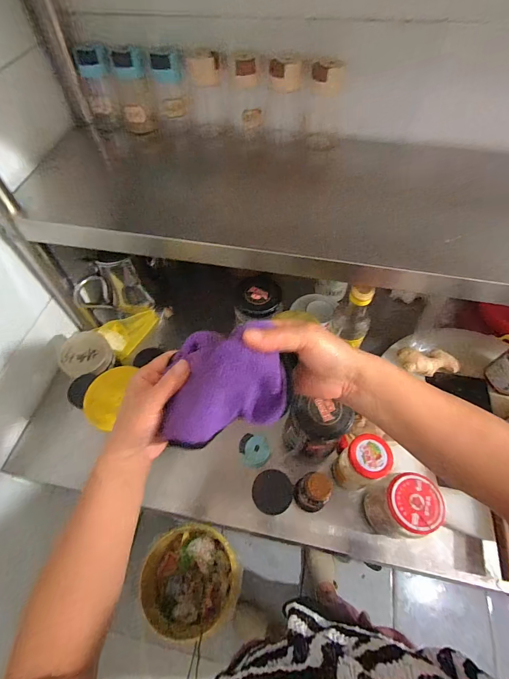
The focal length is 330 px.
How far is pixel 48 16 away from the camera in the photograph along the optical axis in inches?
18.97

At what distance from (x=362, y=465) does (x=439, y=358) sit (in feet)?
0.97

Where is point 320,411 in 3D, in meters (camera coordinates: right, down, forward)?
(0.089, 0.097, 0.451)

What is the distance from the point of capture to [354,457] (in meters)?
0.45

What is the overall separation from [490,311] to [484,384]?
181mm

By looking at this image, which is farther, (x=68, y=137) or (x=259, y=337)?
(x=68, y=137)

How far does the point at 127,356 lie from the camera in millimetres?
667

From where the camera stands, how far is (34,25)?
0.48 m

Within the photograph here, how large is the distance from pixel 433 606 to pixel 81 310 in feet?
4.17

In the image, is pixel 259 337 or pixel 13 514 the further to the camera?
pixel 13 514

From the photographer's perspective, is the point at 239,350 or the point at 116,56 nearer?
the point at 239,350

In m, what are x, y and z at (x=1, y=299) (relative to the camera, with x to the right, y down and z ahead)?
(-0.398, -0.062, 0.523)

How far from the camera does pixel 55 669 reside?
26.6cm

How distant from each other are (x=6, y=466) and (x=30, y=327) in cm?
23.9

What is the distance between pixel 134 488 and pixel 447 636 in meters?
1.16

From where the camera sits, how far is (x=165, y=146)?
586 millimetres

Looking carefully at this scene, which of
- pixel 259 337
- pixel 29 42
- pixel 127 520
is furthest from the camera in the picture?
pixel 29 42

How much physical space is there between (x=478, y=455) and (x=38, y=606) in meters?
0.39

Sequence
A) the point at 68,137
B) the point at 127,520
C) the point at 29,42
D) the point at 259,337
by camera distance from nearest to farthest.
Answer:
the point at 259,337 → the point at 127,520 → the point at 29,42 → the point at 68,137

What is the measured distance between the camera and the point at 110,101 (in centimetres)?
55.0

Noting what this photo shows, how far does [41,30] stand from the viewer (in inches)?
19.39

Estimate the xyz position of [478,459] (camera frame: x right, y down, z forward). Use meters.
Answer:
(0.185, 0.099, 0.273)

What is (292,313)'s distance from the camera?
530mm
